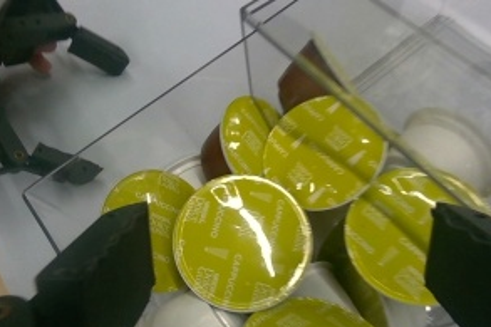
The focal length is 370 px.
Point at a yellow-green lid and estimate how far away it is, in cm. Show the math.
Pixel: (242, 230)
Edges: (175, 243), (310, 243)
Size in the image = 310 - 175 = 135 px
Actual size ~ 5.2 cm
Depth = focal length * actual size / size in the image = 370 * 5.2 / 135 = 14.3 cm
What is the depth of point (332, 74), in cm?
16.2
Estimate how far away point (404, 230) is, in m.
0.138
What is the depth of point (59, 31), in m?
0.251
